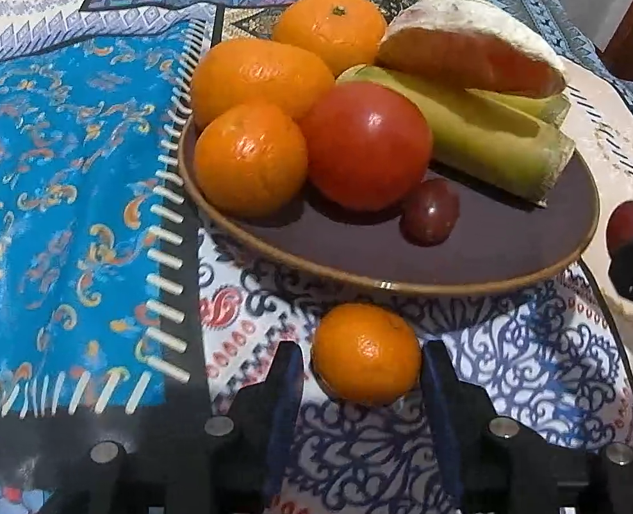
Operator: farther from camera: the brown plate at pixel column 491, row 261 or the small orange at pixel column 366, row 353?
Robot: brown plate
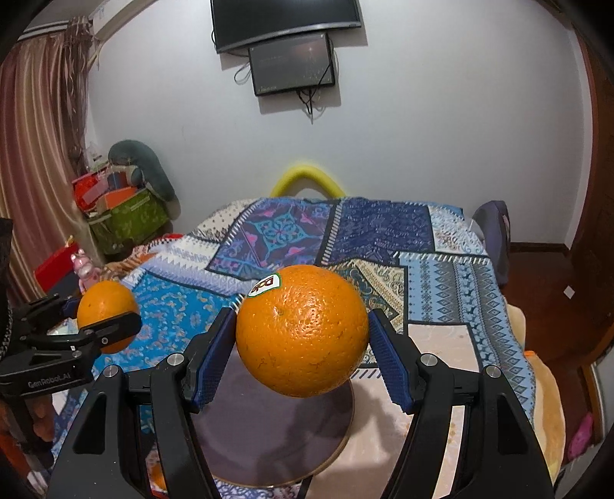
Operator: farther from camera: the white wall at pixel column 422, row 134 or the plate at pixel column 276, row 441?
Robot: white wall
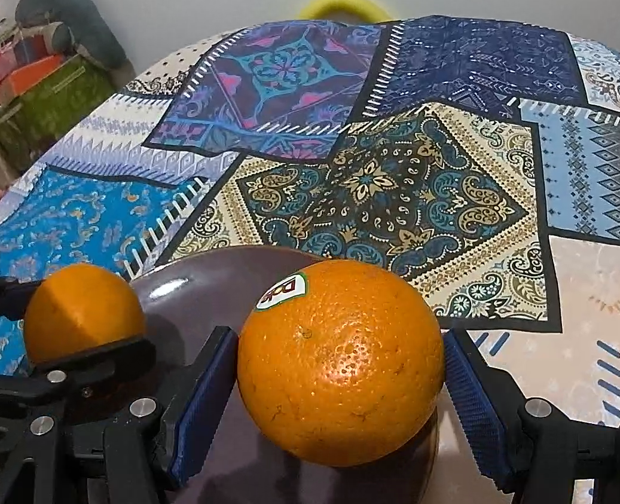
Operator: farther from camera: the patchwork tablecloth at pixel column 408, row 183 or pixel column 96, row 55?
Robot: pixel column 96, row 55
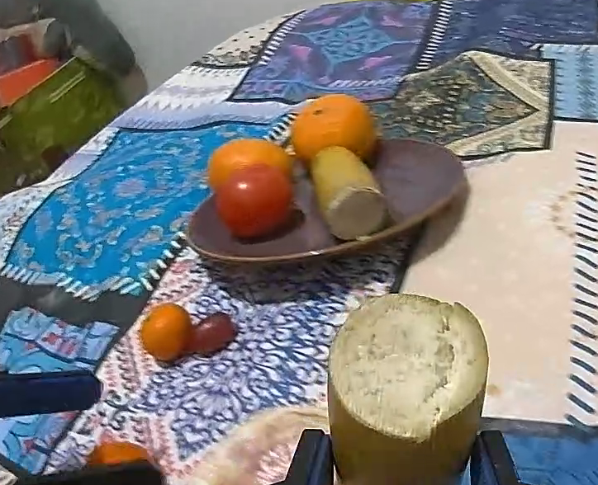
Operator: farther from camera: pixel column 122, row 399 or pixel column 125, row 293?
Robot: pixel column 125, row 293
